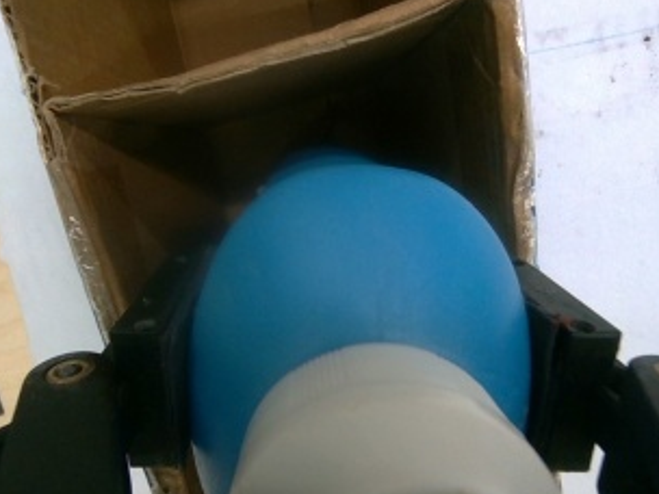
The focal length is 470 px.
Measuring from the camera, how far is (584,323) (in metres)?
0.079

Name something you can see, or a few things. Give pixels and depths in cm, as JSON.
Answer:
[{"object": "open cardboard box", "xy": [118, 55], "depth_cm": 14.9}, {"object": "blue bottle-like container", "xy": [356, 282], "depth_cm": 7.0}]

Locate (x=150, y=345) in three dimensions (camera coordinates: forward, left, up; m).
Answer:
(0.069, 0.027, -0.015)

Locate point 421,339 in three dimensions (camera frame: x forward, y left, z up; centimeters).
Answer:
(6.8, -1.3, -1.3)

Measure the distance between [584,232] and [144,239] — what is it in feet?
0.810

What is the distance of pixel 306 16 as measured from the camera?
0.245 metres

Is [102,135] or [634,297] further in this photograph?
[634,297]

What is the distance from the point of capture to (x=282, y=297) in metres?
0.071

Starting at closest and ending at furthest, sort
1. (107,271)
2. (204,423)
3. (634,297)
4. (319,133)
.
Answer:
1. (204,423)
2. (107,271)
3. (319,133)
4. (634,297)

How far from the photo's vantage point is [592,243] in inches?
11.02

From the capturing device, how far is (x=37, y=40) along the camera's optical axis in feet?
0.325

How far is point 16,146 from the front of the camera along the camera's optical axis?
0.261 metres

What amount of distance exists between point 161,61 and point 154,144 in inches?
2.35

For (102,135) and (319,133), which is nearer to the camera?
(102,135)

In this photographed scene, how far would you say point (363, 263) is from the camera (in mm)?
72

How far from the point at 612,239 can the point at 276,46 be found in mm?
254

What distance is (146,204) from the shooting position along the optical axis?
0.141 m
